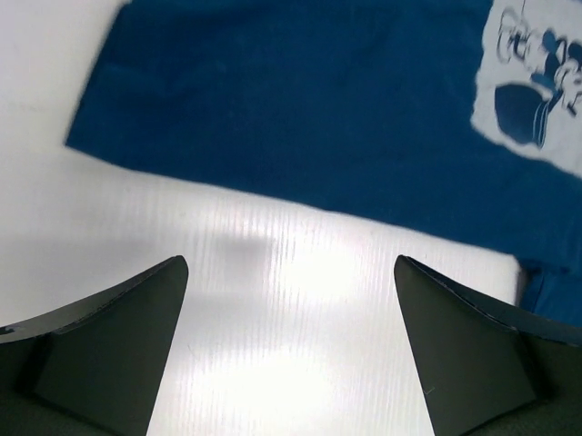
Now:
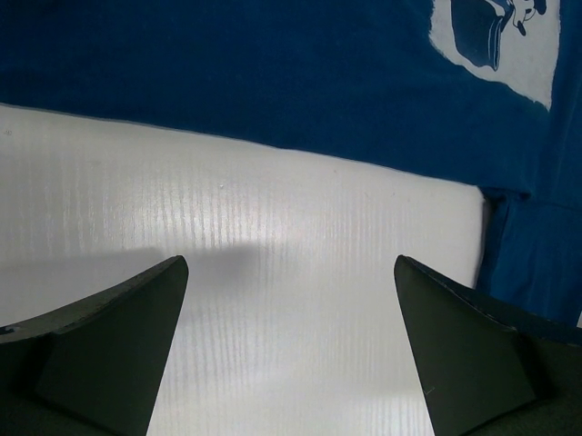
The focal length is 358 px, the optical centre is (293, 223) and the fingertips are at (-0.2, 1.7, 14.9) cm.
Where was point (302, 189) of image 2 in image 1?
[340, 245]
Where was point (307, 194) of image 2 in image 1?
[345, 250]
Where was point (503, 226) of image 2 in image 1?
[537, 297]
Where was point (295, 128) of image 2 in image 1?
[339, 194]
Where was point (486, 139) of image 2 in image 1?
[525, 213]
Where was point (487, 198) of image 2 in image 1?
[524, 268]
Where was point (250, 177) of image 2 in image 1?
[297, 232]
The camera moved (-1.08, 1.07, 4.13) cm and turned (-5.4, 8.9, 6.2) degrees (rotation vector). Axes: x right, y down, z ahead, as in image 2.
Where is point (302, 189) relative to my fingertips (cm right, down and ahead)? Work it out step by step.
Match in image 1: (340, 245)
Lens distortion: small
With the camera's turn undone = (340, 245) rotated by (5.4, -8.9, -6.2) degrees = (284, 209)
Shift in y = 209 - 189 = 20 px
Pixels from centre = 209 - 223 = -14 px
Depth = (focal length * move down - pixels from centre * move ahead) / shift = (358 * 1.07 - (-14) * 4.13) / 20 = (383.06 - (-57.82)) / 20 = 440.88 / 20 = 22.0 cm
Right of the camera = (x - centre x) * depth / focal length = (302 - 293) * 22.0 / 358 = 0.6 cm
Down from the camera = (y - centre y) * depth / focal length = (189 - 223) * 22.0 / 358 = -2.1 cm
From the fingertips = (right, down, depth) - fingertips = (0.6, -2.1, 22.0) - (-0.2, 1.7, 14.9) = (0.8, -3.8, 7.1) cm
Is that point where the fingertips would close? no
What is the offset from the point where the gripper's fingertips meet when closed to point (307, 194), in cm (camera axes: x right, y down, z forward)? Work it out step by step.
Match in image 1: (345, 250)
Lens distortion: small
With the camera's turn undone = (345, 250) rotated by (5.4, -8.9, -6.2) degrees = (290, 213)
Shift in y = 213 - 194 = 19 px
Pixels from centre = 213 - 223 = -10 px
Depth = (focal length * move down - pixels from centre * move ahead) / shift = (358 * 1.07 - (-10) * 4.13) / 19 = (383.06 - (-41.3)) / 19 = 424.36 / 19 = 22.3 cm
Right of the camera = (x - centre x) * depth / focal length = (307 - 293) * 22.3 / 358 = 0.9 cm
Down from the camera = (y - centre y) * depth / focal length = (194 - 223) * 22.3 / 358 = -1.8 cm
From the fingertips = (right, down, depth) - fingertips = (0.9, -1.8, 22.3) - (-0.2, 1.7, 14.9) = (1.1, -3.5, 7.4) cm
Is that point where the fingertips would close? no
